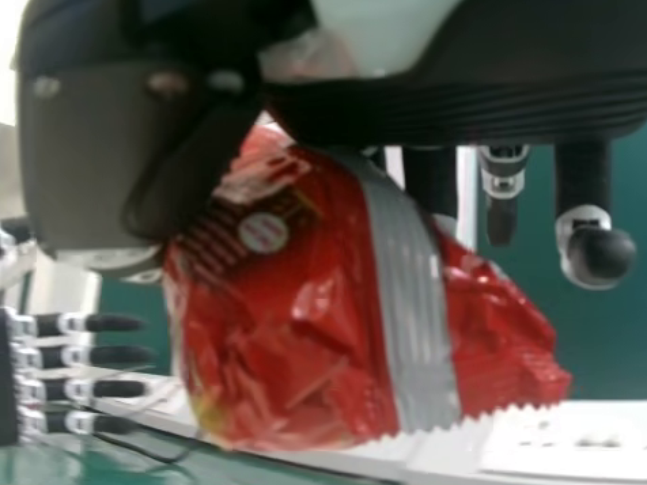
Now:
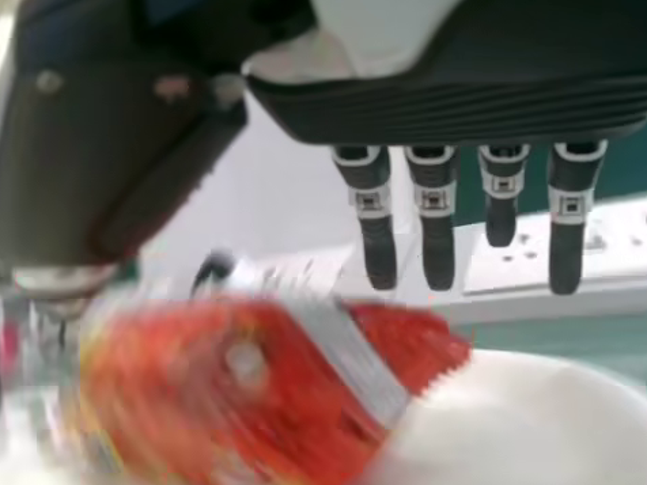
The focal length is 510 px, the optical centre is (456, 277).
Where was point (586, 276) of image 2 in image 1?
[594, 472]
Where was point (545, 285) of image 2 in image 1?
[557, 478]
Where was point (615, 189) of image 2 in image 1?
[639, 386]
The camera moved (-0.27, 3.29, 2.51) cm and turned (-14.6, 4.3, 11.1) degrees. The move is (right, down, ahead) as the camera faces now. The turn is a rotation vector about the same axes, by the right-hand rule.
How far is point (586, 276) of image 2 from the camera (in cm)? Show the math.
Match in image 1: (594, 472)
Lens distortion: too large to triangulate
Estimated depth ≈ 38.4 cm
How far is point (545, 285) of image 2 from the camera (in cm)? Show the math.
Match in image 1: (557, 478)
Lens distortion: too large to triangulate
Estimated depth ≈ 39.8 cm
